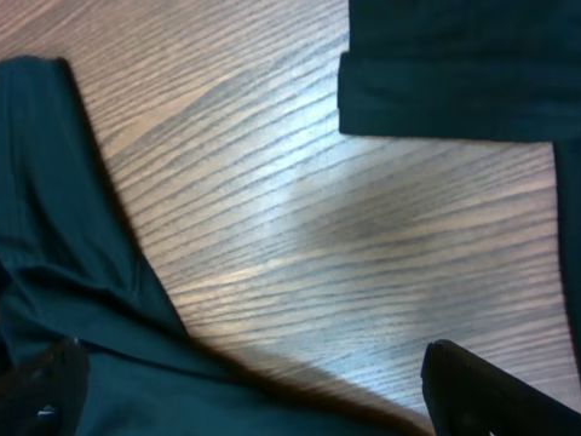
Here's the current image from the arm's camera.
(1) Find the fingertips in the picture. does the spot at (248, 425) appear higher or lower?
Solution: Lower.
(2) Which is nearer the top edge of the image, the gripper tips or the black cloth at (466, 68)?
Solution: The black cloth at (466, 68).
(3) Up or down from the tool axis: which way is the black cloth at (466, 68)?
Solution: Up.
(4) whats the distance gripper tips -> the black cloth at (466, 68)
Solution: 195 mm.
